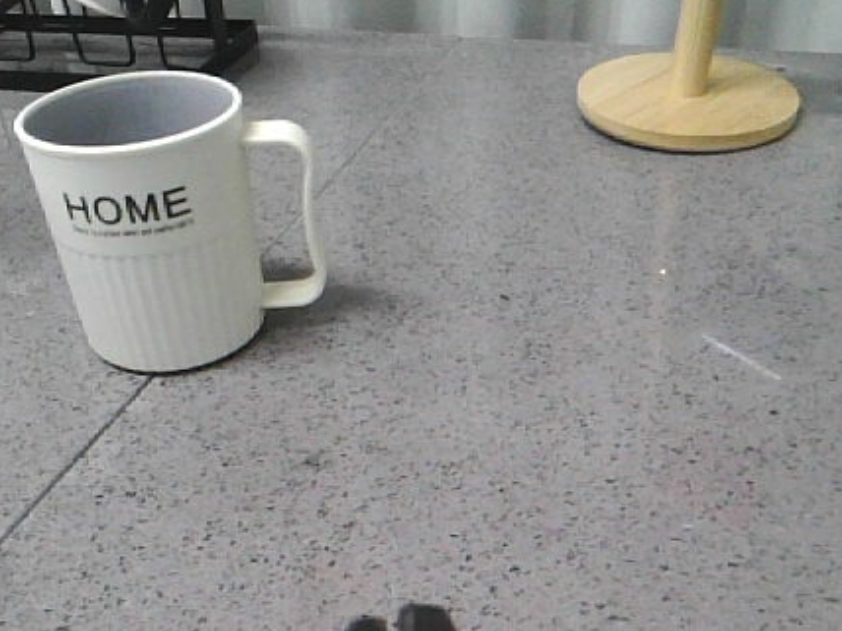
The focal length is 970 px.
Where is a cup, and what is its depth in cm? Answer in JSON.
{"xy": [136, 156], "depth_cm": 33.0}
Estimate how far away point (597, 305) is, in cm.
41.8
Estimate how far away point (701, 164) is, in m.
0.526
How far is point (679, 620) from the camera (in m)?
0.282
